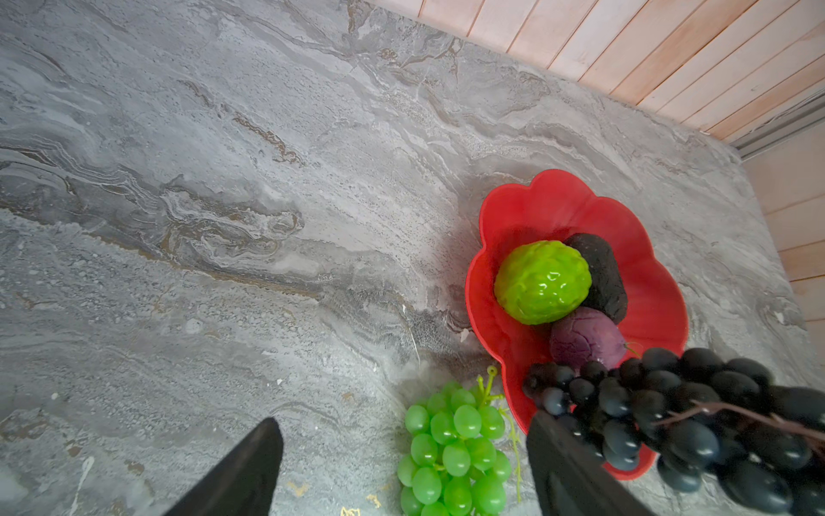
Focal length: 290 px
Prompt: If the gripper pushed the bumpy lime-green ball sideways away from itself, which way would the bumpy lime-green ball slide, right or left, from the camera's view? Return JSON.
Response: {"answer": "right"}

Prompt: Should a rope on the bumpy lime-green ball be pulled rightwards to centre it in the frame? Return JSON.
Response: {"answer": "no"}

